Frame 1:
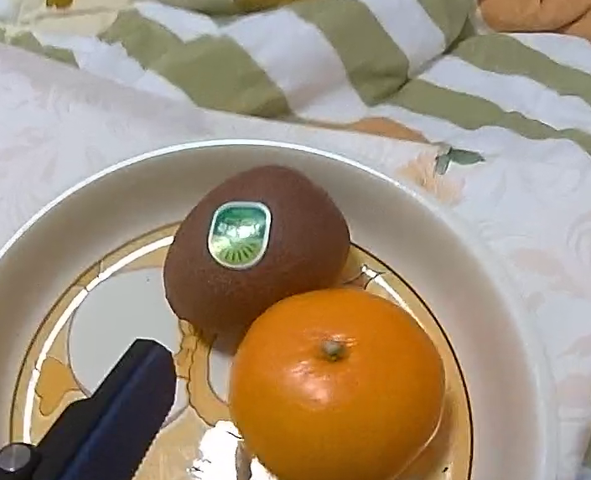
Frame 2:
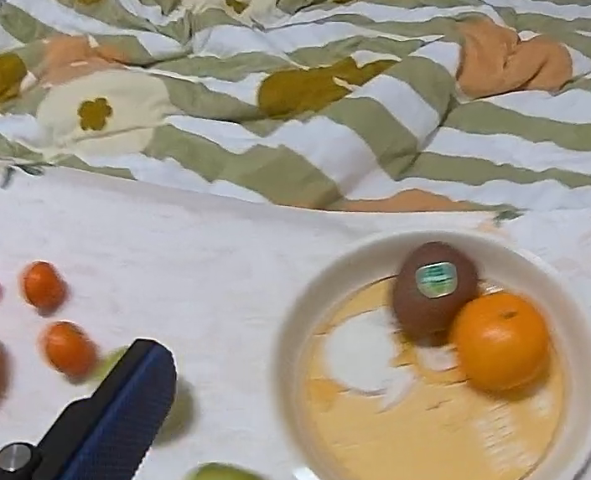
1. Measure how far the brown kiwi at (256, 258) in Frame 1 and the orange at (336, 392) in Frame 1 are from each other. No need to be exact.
They're about 2 inches apart.
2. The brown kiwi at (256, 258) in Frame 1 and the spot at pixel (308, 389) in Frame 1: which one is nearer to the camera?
Going with the spot at pixel (308, 389) in Frame 1.
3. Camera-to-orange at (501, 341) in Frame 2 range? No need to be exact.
The orange at (501, 341) in Frame 2 sits about 10 inches away.
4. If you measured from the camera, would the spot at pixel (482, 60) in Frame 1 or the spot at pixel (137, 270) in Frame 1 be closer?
It's the spot at pixel (137, 270) in Frame 1.
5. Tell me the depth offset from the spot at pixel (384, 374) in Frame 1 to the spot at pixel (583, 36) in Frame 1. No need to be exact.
About 17 inches further away.
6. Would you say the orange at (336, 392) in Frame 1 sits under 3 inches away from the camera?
no
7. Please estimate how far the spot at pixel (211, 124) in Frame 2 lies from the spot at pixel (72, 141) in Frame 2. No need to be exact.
About 10 inches, straight-line.
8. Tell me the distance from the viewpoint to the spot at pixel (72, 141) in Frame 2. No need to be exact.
33 inches, roughly.
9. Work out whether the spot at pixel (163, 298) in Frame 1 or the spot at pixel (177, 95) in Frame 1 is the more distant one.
The spot at pixel (177, 95) in Frame 1.
